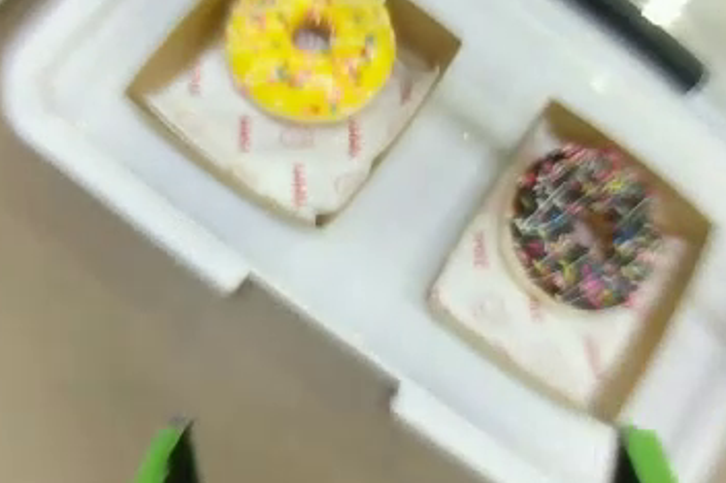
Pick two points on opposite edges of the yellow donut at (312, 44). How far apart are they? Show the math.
Actual size ≈ 9.0 cm
Edges: (227, 42), (394, 42)
Size in pixels = 394 - 227 = 167 px
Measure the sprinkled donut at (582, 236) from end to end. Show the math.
Actual size ≈ 8.8 cm
Edges: (576, 308), (592, 150)
Size in pixels = √((592 - 576)² + (308 - 150)²) = 159 px
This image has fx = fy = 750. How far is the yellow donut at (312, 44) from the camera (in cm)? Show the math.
Distance from the camera = focal length × actual size / size in pixels = 750 × 9.0 / 167 = 40.4 cm
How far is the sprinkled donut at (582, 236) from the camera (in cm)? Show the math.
Distance from the camera = focal length × actual size / size in pixels = 750 × 8.8 / 159 = 41.5 cm
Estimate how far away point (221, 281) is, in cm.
36.8
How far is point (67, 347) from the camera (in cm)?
37.4
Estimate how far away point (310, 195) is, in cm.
40.3
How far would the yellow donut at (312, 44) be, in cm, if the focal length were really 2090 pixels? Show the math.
Distance from the camera = focal length × actual size / size in pixels = 2090 × 9.0 / 167 = 112.6 cm
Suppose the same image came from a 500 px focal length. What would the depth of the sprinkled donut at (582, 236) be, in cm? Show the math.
Distance from the camera = focal length × actual size / size in pixels = 500 × 8.8 / 159 = 27.7 cm
